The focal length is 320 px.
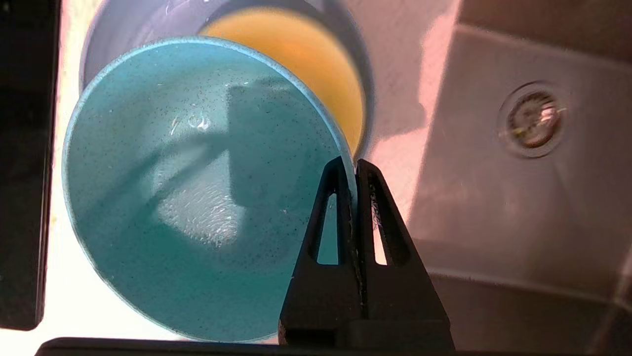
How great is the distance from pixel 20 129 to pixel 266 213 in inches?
8.28

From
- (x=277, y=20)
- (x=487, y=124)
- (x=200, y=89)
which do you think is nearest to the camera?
(x=200, y=89)

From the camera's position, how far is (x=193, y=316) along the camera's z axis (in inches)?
5.52

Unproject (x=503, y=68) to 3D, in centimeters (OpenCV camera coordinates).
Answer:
(28.0, -17.1, 47.6)

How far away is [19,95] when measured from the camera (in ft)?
0.750

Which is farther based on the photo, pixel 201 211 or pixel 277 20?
pixel 277 20

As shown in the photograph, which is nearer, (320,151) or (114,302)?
(320,151)

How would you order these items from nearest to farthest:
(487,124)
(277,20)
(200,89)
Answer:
(200,89)
(277,20)
(487,124)

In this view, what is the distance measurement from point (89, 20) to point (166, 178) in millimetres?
157

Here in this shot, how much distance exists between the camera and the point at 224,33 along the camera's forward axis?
238mm

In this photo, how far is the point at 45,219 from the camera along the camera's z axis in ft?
0.810

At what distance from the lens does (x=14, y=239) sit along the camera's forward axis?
0.246m

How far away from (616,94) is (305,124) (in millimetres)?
584

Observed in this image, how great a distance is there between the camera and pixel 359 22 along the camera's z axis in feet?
0.823

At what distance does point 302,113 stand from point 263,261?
7.4 cm

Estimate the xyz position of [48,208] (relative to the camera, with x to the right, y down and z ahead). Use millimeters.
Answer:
(-207, 19, 246)

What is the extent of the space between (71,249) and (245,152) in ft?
0.647

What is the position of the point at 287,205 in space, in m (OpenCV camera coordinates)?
(-0.015, 0.011, 0.160)

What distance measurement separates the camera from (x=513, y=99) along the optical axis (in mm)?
486

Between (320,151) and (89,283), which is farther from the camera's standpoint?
(89,283)

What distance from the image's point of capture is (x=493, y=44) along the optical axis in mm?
467

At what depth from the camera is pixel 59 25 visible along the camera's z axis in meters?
0.224
